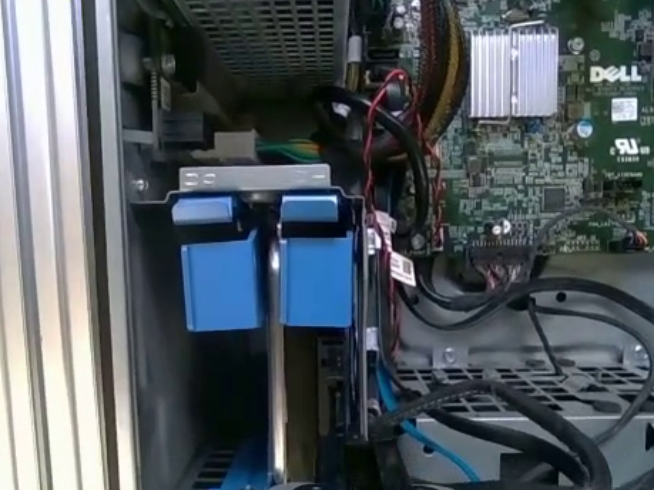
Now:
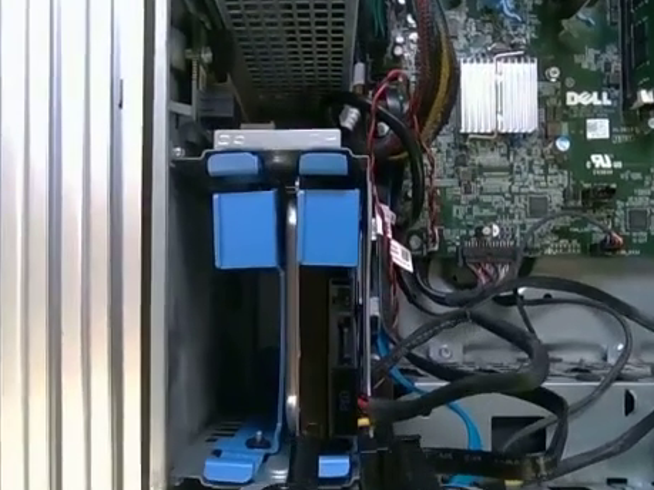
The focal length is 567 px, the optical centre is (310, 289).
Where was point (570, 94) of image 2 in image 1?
[595, 69]
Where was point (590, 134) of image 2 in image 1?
[615, 116]
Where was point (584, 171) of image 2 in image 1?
[608, 158]
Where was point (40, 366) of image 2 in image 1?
[20, 377]
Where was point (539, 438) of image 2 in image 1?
[552, 478]
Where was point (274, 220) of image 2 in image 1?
[253, 268]
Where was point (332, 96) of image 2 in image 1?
[322, 91]
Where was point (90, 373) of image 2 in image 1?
[73, 383]
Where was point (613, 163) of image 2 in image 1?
[640, 148]
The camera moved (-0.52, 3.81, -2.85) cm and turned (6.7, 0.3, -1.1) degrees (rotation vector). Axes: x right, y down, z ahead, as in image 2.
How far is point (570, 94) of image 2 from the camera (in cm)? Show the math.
In image 1: (595, 69)
Lens distortion: small
Without the rotation = (595, 69) rotated by (-6.7, -0.3, 1.1) degrees = (584, 148)
Disparity in y = 148 - 94 = 54 px
Pixels from centre = 148 - 289 = -141 px
Depth = (focal length × move down - pixels from centre × move ahead) / disparity = (567 × 3.81 - (-141) × (-2.85)) / 54 = (2160.27 - 401.85) / 54 = 1758.42 / 54 = 32.6 cm
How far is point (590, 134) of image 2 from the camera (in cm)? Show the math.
In image 1: (615, 116)
Lens distortion: small
Without the rotation = (615, 116) rotated by (-6.7, -0.3, 1.1) degrees = (605, 192)
Disparity in y = 192 - 134 = 58 px
Pixels from centre = 192 - 289 = -97 px
Depth = (focal length × move down - pixels from centre × move ahead) / disparity = (567 × 3.81 - (-97) × (-2.85)) / 58 = (2160.27 - 276.45) / 58 = 1883.82 / 58 = 32.5 cm
